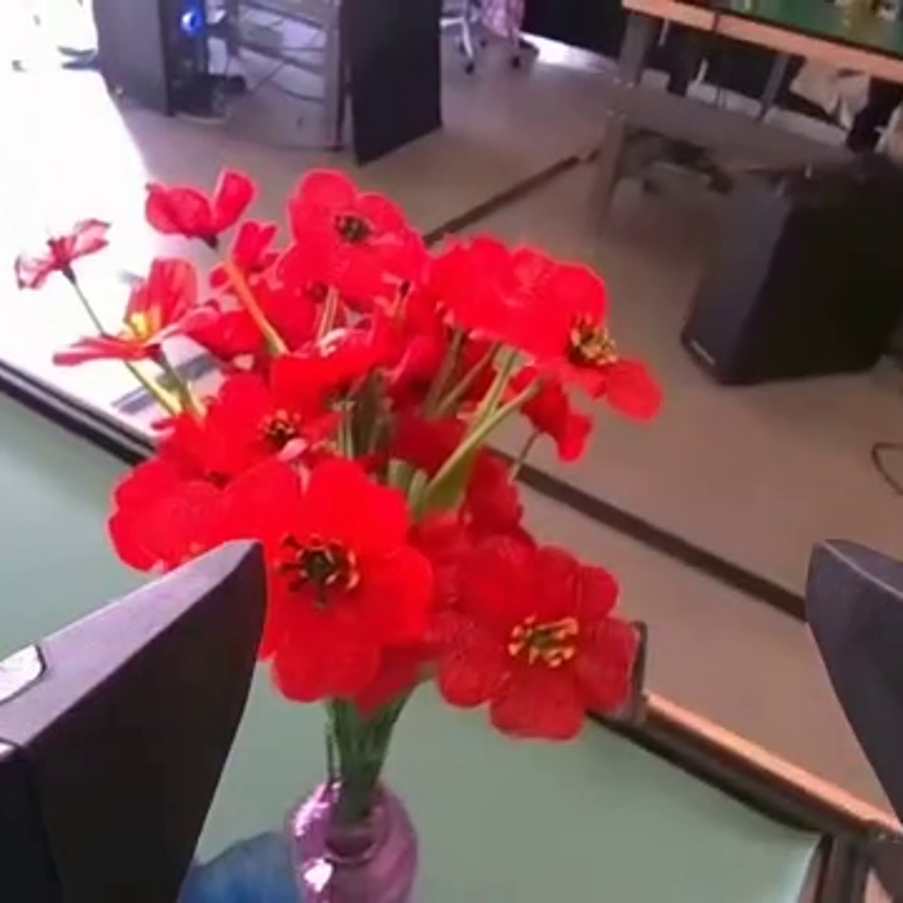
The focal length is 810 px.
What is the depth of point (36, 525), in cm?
56.4
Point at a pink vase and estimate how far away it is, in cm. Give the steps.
Pixel: (359, 856)
Endpoints: (294, 842), (417, 842)
Span in pixels = 417 - 294 = 123 px
Physical span: about 5.3 cm
Distance from the camera = focal length * physical span / span in pixels = 810 * 5.3 / 123 = 34.9 cm
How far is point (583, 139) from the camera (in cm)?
387.0
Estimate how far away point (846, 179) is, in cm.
214.6
